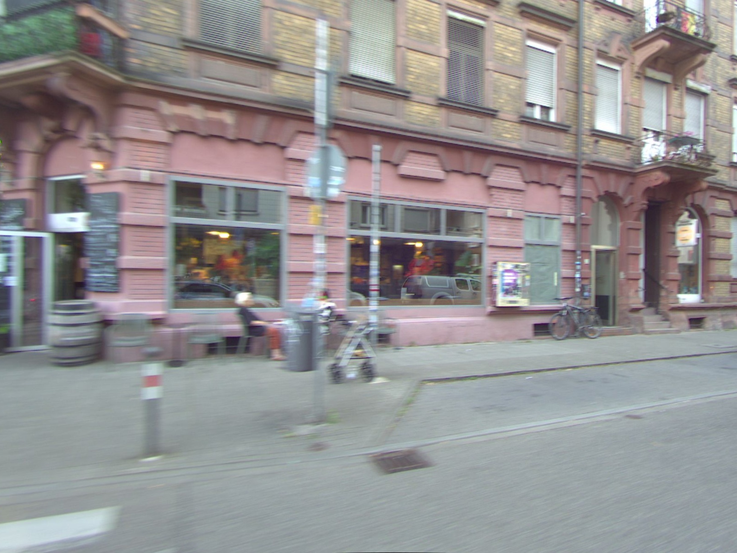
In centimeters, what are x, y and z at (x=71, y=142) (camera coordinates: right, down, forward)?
(-532, -232, 851)

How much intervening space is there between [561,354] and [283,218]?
5975mm

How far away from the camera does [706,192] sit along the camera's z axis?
551 inches

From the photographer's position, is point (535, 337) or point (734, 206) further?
point (734, 206)

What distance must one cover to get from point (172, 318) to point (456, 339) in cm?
580

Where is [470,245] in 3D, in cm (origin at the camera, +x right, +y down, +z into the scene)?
(252, -73, 1109)

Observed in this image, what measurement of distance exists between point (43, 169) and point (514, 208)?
9890 mm

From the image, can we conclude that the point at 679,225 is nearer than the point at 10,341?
No

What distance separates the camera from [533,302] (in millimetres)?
11197

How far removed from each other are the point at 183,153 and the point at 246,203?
5005 millimetres

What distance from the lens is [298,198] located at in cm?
889

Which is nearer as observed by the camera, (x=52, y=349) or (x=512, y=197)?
(x=52, y=349)

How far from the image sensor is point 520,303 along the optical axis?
1100 centimetres

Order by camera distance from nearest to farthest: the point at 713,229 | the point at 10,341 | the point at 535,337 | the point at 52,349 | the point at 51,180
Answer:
the point at 52,349 → the point at 10,341 → the point at 51,180 → the point at 535,337 → the point at 713,229

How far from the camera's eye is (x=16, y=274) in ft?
27.7

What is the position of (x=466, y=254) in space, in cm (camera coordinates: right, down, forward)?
(241, -52, 1099)

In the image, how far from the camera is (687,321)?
45.0 ft

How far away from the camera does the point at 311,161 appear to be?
5.02 m

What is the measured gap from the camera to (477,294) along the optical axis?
35.4ft

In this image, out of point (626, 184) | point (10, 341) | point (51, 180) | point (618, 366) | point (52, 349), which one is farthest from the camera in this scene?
point (626, 184)

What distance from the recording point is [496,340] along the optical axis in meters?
10.3

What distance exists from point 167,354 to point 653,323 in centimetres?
1276

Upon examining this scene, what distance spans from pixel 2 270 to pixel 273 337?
4.99 metres
